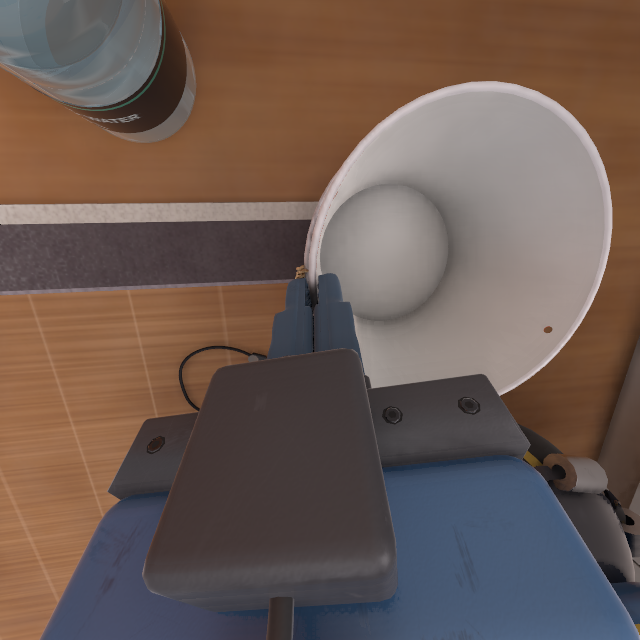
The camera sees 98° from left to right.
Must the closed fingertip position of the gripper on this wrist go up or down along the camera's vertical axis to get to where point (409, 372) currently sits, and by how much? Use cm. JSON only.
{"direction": "down", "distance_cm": 5.3}

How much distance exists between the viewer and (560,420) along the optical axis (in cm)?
44.1

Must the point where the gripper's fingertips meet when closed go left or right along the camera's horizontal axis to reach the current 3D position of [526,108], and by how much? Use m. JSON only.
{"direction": "right", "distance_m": 0.107}

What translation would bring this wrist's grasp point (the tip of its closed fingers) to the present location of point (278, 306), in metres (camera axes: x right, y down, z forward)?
(-0.047, -0.003, 0.166)

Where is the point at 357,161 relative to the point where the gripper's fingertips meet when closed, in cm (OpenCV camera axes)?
(2.1, -6.6, -1.9)

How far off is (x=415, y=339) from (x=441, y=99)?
0.178 metres

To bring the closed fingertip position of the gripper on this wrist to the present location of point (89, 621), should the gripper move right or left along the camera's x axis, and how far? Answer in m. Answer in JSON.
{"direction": "left", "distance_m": 0.037}

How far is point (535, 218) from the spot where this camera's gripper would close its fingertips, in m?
0.167

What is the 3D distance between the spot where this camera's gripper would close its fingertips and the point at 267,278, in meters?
0.169

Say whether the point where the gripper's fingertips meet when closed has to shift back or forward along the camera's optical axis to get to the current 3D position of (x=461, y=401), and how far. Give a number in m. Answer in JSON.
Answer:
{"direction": "back", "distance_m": 0.092}

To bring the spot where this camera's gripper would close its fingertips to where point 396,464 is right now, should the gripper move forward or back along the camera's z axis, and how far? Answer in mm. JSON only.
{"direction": "back", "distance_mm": 98}

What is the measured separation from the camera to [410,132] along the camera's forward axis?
158 mm

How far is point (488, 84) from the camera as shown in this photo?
0.129m

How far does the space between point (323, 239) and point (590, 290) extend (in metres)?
0.198

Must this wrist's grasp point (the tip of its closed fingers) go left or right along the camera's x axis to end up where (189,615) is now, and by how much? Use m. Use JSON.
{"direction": "left", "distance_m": 0.019}

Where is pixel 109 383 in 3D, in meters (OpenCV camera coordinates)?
(-0.246, 0.074, 0.324)

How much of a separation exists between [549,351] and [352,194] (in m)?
0.193

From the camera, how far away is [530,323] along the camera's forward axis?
20.0cm

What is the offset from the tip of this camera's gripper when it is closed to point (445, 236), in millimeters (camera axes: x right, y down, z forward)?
(129, -71, 122)

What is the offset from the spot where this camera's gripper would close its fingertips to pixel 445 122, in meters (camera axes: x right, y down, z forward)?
(0.073, -0.099, -0.001)
